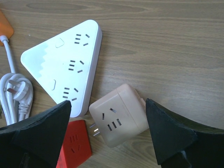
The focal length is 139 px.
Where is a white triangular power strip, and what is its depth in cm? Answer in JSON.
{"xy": [66, 66], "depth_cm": 20.7}
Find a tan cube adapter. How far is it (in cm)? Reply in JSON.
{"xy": [120, 117], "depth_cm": 15.2}
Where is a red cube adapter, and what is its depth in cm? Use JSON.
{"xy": [73, 147], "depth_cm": 17.9}
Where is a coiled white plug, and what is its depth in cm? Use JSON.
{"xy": [15, 91], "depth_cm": 22.9}
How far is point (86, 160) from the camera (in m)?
0.22
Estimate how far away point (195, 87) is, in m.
0.19
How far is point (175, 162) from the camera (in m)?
0.08
